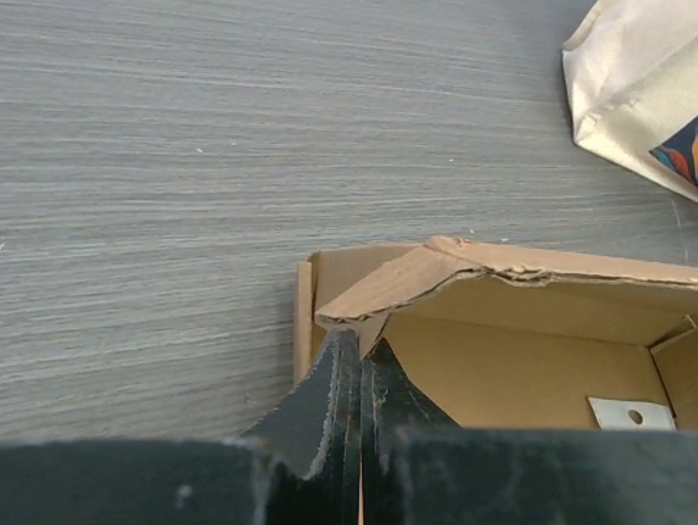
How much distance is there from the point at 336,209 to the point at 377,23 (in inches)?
7.88

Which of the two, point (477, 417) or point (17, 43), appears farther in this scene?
point (17, 43)

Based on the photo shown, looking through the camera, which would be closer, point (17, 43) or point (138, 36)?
point (17, 43)

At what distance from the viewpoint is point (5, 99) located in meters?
0.27

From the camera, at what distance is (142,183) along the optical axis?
0.26 metres

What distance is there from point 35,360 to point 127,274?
4.8cm

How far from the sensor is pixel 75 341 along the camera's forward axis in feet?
0.69

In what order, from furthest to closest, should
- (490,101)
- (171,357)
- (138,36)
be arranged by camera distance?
1. (490,101)
2. (138,36)
3. (171,357)

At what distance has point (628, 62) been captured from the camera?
40.3cm

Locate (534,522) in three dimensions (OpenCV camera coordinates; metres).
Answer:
(0.010, 0.014, 0.030)

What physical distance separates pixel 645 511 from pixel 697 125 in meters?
0.44

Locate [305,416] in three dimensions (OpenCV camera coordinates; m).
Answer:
(-0.007, 0.025, 0.090)

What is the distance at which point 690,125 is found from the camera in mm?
389

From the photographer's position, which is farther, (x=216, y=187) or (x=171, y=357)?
(x=216, y=187)

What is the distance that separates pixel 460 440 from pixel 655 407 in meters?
0.27

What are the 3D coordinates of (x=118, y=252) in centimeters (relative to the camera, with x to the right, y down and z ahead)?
(-9.5, -0.4, 23.7)

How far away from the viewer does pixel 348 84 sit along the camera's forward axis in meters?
0.37

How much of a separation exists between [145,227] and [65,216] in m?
0.03

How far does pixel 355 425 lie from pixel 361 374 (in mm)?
24

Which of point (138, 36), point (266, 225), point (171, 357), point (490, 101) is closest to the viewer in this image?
point (171, 357)

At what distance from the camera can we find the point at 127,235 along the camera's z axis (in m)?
0.24

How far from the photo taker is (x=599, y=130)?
41.6cm

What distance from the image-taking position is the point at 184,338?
0.733 ft
